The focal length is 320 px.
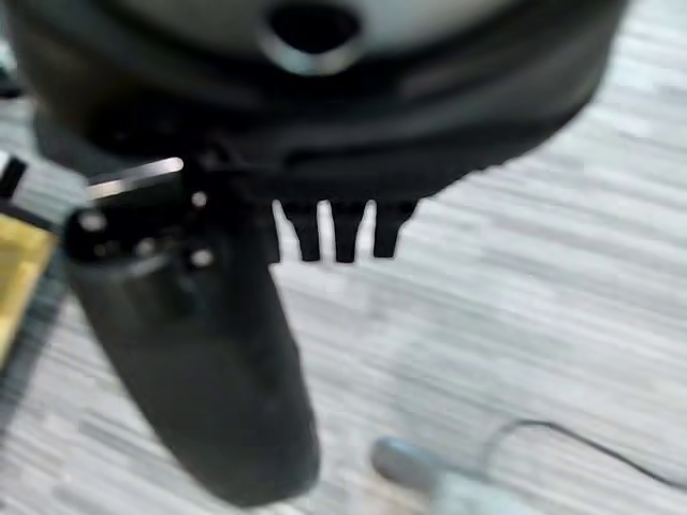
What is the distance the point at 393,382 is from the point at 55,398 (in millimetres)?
688

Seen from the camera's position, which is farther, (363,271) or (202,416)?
(363,271)

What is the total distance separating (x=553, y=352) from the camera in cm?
55.0

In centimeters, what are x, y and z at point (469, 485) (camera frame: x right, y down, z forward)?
(20.2, 34.8, 51.7)

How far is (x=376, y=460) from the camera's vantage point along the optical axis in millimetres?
548

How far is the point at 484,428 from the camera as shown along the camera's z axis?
0.535 meters

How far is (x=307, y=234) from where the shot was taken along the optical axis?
0.392 ft

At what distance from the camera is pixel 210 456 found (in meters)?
0.071

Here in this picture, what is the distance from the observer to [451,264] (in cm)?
61.5

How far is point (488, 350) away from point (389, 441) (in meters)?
0.234

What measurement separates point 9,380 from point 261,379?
0.924 m

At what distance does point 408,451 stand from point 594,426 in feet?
0.974

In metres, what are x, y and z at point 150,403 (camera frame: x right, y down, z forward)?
(-0.037, 0.026, 0.062)

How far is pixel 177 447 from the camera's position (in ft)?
0.227

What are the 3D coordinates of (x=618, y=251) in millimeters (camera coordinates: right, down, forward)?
(491, -30, 575)

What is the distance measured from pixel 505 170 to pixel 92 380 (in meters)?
0.934

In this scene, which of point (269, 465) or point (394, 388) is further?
point (394, 388)

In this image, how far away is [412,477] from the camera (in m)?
0.532

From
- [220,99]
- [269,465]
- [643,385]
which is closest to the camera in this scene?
[220,99]

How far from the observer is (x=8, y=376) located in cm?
66.0

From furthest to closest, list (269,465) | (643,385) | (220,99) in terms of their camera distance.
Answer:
(643,385) > (269,465) > (220,99)

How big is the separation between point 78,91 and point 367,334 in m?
0.588
